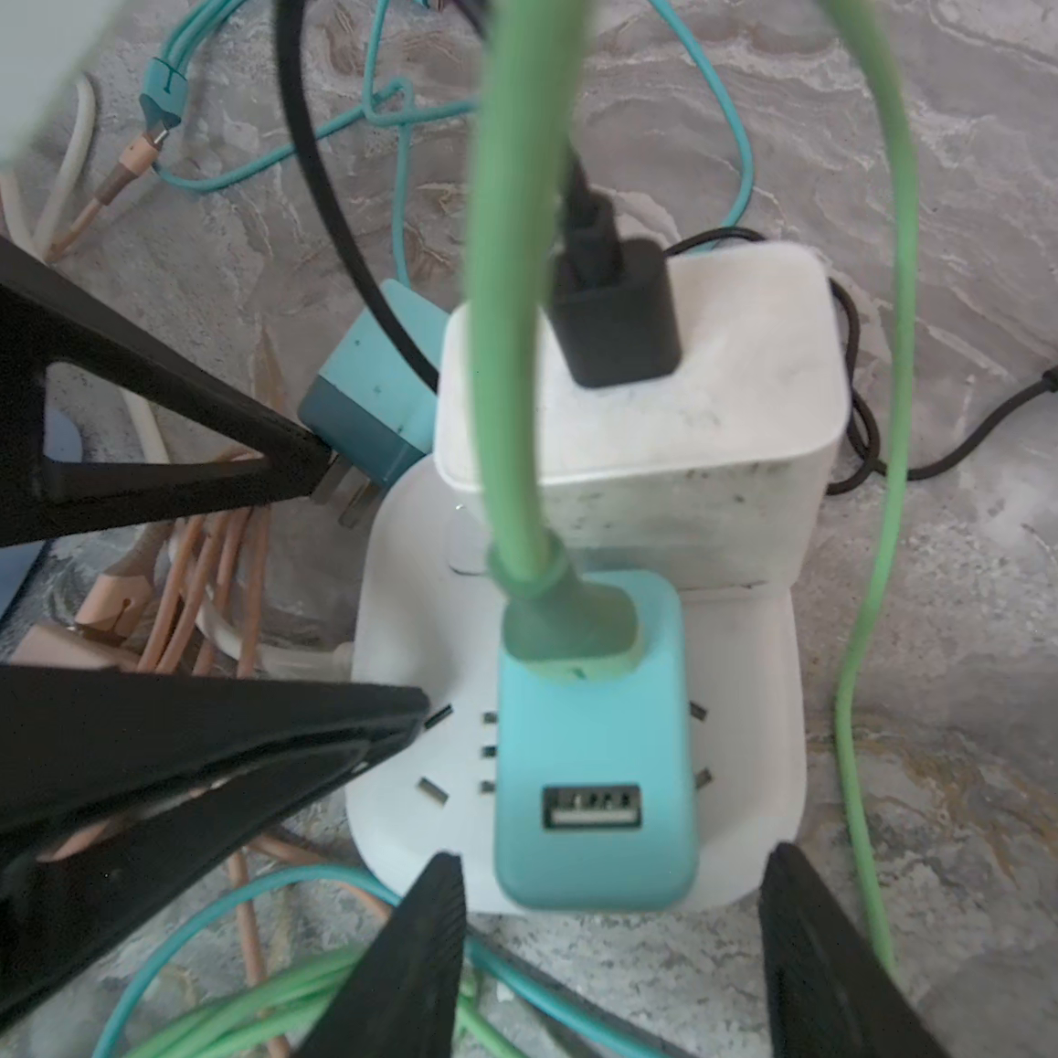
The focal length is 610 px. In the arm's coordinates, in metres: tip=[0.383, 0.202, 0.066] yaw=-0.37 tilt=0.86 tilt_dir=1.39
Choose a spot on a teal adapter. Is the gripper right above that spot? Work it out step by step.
Teal adapter: pixel (596, 784)
Going straight down, the gripper lands at: (592, 884)
Offset right in the picture ≈ 0.006 m
Offset up in the picture ≈ 0.013 m
Picture right, in the arm's axes = (cos(yaw), sin(yaw)) = (cos(-0.37), sin(-0.37)) = (0.932, -0.362)
Picture up, in the arm's axes = (-sin(yaw), cos(yaw)) = (0.362, 0.932)
Move = offset right × picture right + offset up × picture up = 0.006 × (0.932, -0.362) + 0.013 × (0.362, 0.932) = (0.010, 0.010) m
New position = tip + move = (0.383, 0.202) + (0.010, 0.010) = (0.393, 0.212) m
Length of the move = √(0.010² + 0.010²) = 0.014 m
Lined up (within 0.02 m)? 0.014 < 0.02, so yes
